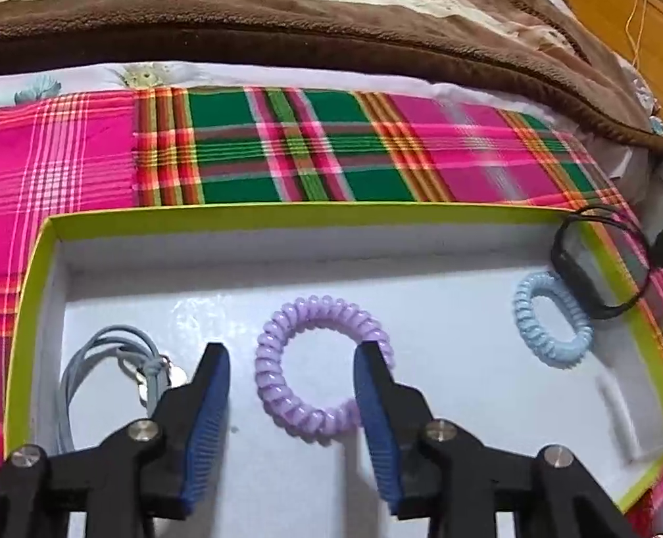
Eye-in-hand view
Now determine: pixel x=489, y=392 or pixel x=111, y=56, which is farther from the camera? pixel x=111, y=56
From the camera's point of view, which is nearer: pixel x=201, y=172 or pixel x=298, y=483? pixel x=298, y=483
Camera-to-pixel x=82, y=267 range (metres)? 0.131m
